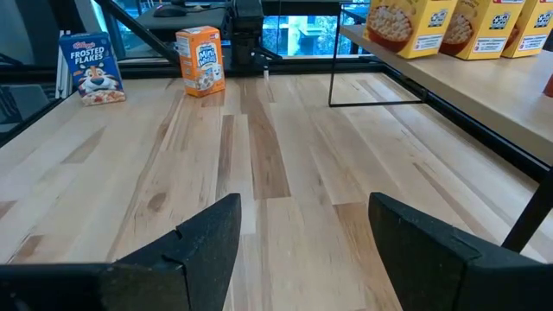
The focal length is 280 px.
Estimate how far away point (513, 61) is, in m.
0.288
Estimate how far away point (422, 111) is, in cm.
53.9
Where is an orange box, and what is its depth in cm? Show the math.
Position in the image: (199, 40)
Opposite edges: (196, 28), (207, 94)
Size in the image = sqrt((207 - 196)^2 + (94 - 28)^2) = 67 px
True size: about 12.8 cm
Depth = focal length * true size / size in the image = 280 * 12.8 / 67 = 53.5 cm
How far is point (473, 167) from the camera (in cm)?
38.6
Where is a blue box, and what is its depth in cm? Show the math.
Position in the image: (87, 50)
Opposite edges: (71, 75), (116, 60)
Size in the image = sqrt((116 - 71)^2 + (75 - 60)^2) = 47 px
True size: about 8.0 cm
Depth = focal length * true size / size in the image = 280 * 8.0 / 47 = 47.7 cm
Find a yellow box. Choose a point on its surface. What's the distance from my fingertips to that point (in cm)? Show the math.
Where the fingertips would meet: pixel (308, 203), depth: about 10.9 cm
Yellow box: pixel (408, 22), depth: about 27.0 cm
Forward = object depth - fingertip depth = 27.0 - 10.9 = 16.1 cm
Right of the fingertips: about 11.3 cm
Down from the fingertips: about -14.7 cm
Total distance = sqrt(forward^2 + right^2 + down^2) = sqrt(16.1^2 + 11.3^2 + (-14.7)^2) = 24.6 cm
